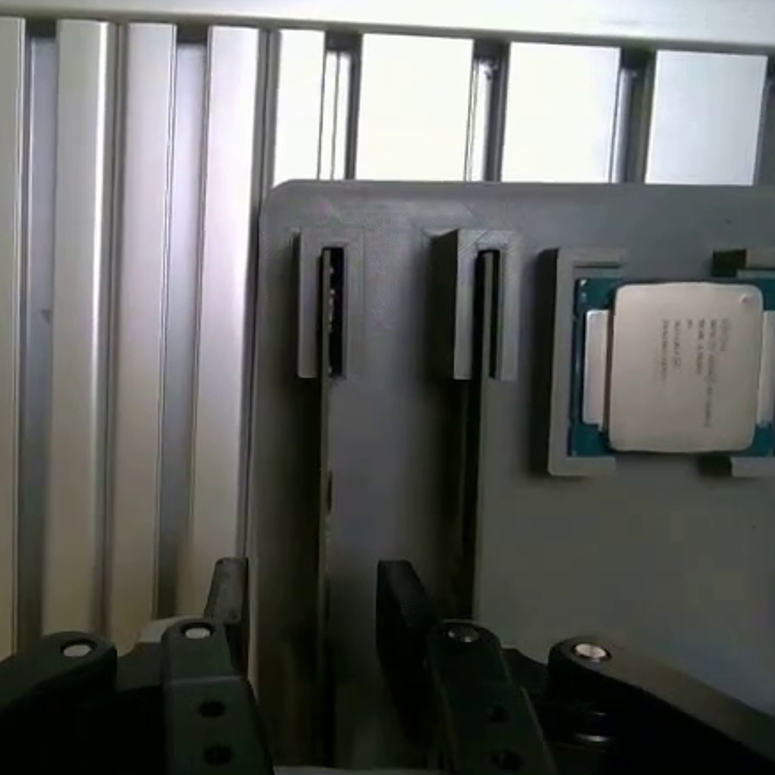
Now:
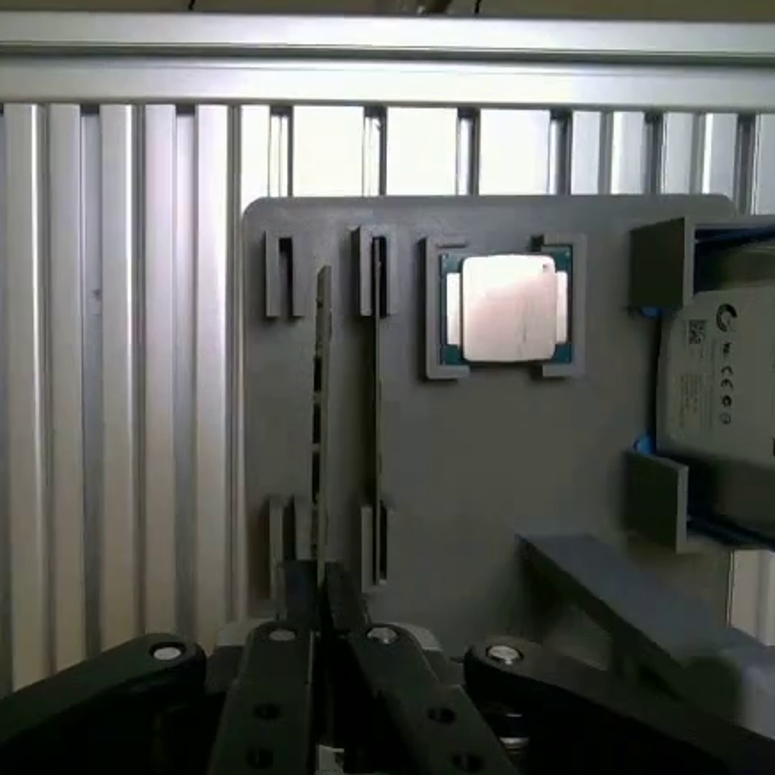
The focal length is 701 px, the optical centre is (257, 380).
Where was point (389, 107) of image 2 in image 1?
[514, 41]
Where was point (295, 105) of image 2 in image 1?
[365, 33]
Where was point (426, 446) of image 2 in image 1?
[537, 568]
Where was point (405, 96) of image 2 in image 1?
[541, 26]
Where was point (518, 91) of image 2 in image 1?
[721, 24]
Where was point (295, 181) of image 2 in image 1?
[359, 148]
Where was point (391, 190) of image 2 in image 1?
[506, 172]
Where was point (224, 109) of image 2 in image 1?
[253, 33]
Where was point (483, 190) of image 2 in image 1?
[652, 176]
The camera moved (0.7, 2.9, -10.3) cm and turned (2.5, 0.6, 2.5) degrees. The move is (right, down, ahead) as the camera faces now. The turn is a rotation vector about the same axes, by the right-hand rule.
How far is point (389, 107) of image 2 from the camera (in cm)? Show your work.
Match in image 1: (514, 41)
Lens distortion: small
Without the rotation = (514, 41) rotated by (-2.5, -0.6, -2.5) degrees = (487, 69)
Parallax in x = 487 - 389 = 98 px
Pixels from centre = 487 - 257 = 230 px
Depth = (focal length × move right - pixels from centre × move ahead) / parallax = (701 × 0.7 - 230 × (-10.3)) / 98 = (490.7 - (-2369)) / 98 = 2859.7 / 98 = 29.2 cm
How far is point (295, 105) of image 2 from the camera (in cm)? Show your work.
Match in image 1: (365, 33)
Lens distortion: small
Without the rotation = (365, 33) rotated by (-2.5, -0.6, -2.5) degrees = (341, 67)
Parallax in x = 341 - 295 = 46 px
Pixels from centre = 341 - 257 = 84 px
Depth = (focal length × move right - pixels from centre × move ahead) / parallax = (701 × 0.7 - 84 × (-10.3)) / 46 = (490.7 - (-865.2)) / 46 = 1355.9 / 46 = 29.5 cm
